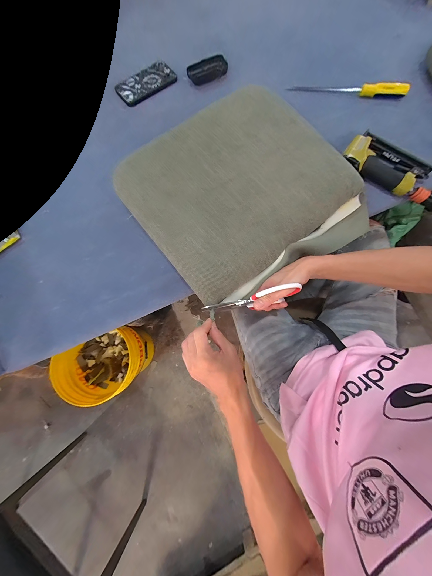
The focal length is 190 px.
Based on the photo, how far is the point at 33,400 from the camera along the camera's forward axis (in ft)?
3.330

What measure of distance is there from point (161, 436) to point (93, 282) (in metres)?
0.961

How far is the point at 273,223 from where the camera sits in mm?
380

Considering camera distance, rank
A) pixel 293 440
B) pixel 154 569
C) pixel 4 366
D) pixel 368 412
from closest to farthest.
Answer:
pixel 368 412
pixel 293 440
pixel 4 366
pixel 154 569

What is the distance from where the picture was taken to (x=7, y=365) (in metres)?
0.377

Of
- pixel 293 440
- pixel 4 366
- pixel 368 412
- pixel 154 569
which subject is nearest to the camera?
pixel 368 412

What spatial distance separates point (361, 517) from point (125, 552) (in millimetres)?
1403

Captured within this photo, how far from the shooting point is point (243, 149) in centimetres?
40.6

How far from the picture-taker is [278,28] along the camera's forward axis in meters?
0.763

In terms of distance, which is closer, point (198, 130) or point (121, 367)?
point (198, 130)

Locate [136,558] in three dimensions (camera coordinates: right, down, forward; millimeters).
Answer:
(-378, 1291, 895)

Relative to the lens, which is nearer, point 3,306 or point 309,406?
point 309,406

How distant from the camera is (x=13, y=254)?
41.7cm

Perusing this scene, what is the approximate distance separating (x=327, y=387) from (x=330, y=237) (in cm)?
30.7

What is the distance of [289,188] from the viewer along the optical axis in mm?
388

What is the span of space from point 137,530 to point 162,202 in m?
1.455

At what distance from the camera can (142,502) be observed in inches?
35.92

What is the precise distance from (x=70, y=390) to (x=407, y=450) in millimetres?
987

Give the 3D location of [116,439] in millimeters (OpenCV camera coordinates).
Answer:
(-524, 797, 985)

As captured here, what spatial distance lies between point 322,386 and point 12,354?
0.616m

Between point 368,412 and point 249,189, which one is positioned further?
point 249,189

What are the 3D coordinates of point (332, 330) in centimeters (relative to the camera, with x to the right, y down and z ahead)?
(28.1, 10.2, 45.3)

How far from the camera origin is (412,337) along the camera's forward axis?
1091 millimetres
